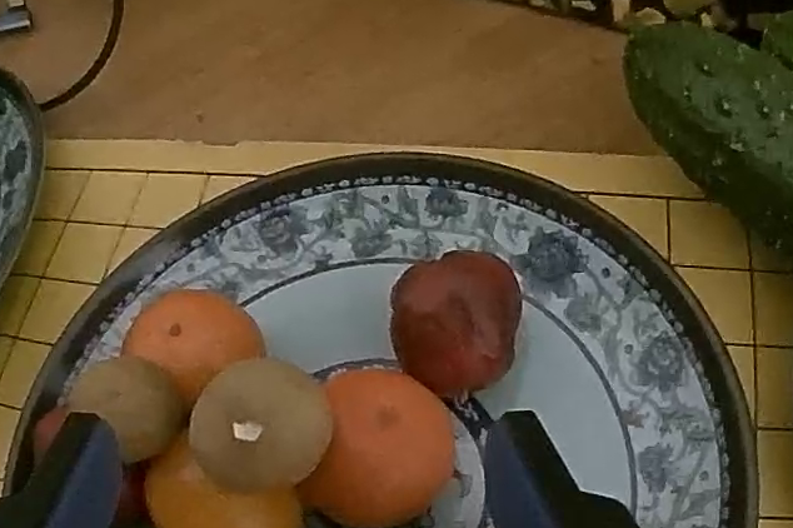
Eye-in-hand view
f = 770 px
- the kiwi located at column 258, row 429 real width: 26 mm
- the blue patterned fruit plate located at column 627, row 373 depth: 167 mm
